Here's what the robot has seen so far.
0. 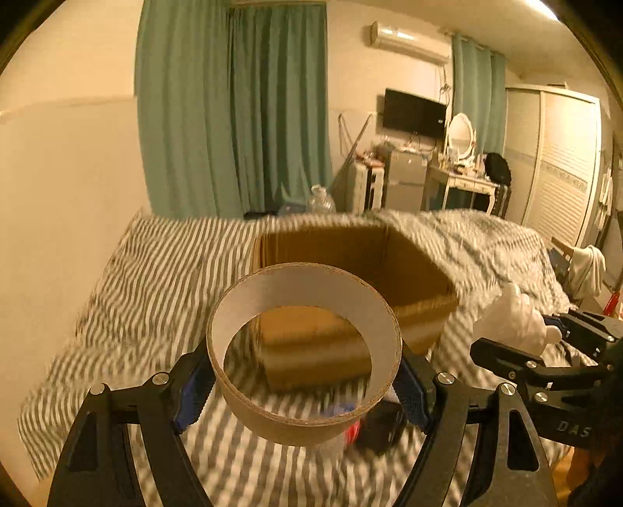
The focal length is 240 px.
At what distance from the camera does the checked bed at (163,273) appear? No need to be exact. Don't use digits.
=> Fifty-two centimetres.
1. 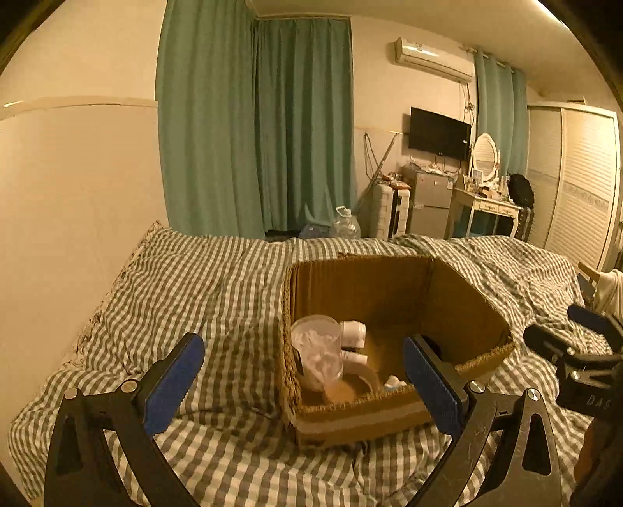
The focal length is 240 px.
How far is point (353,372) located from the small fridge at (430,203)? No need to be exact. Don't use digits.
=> Two hundred two centimetres.
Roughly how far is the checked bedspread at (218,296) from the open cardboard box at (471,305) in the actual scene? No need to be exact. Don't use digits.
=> Forty-eight centimetres.
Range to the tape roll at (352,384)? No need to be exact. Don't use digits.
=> Thirty-three centimetres.
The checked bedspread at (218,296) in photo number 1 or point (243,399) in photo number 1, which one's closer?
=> Point (243,399) in photo number 1.
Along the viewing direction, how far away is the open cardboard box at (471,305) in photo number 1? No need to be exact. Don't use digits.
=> Twenty-nine centimetres.
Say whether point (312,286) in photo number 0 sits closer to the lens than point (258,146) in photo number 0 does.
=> Yes.
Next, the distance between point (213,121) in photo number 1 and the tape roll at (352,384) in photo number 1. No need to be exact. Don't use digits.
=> One hundred forty-six centimetres.
